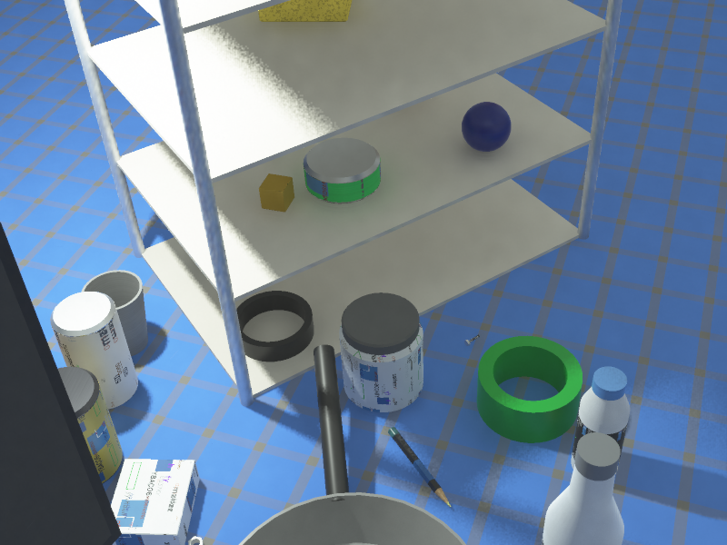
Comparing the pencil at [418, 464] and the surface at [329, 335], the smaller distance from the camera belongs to the pencil at [418, 464].
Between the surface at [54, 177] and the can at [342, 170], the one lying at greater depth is the surface at [54, 177].
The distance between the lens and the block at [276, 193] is 40 inches.
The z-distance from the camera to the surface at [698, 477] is 36 inches.
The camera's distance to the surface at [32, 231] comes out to 50 inches.
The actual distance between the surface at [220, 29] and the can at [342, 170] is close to 8 inches.
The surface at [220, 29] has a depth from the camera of 41 inches.
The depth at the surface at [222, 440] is 39 inches.
